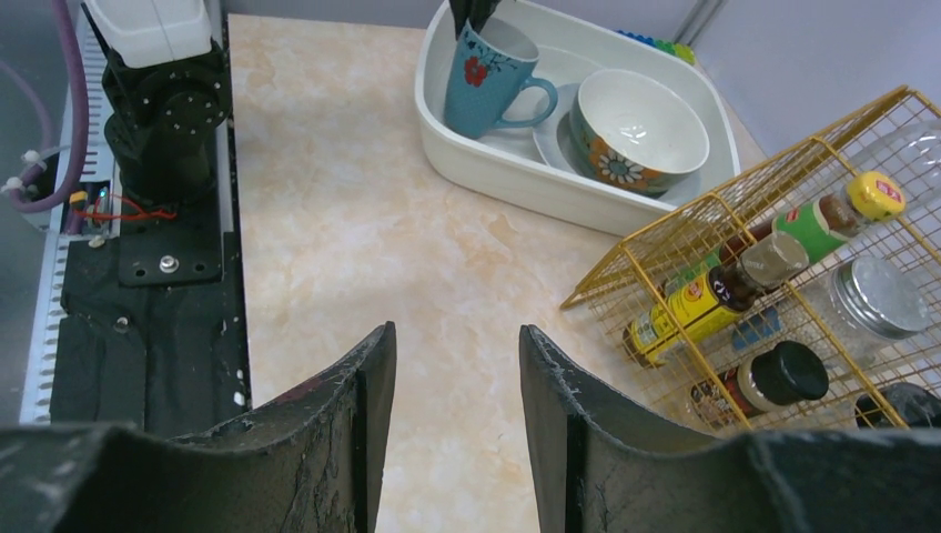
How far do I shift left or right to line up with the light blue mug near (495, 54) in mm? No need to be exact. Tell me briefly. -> Something like 28 mm to the right.
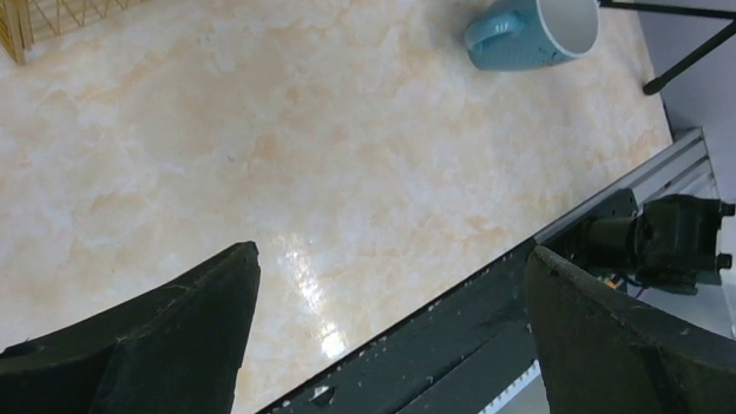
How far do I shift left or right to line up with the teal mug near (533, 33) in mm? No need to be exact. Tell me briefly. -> Something like 121 mm to the right.
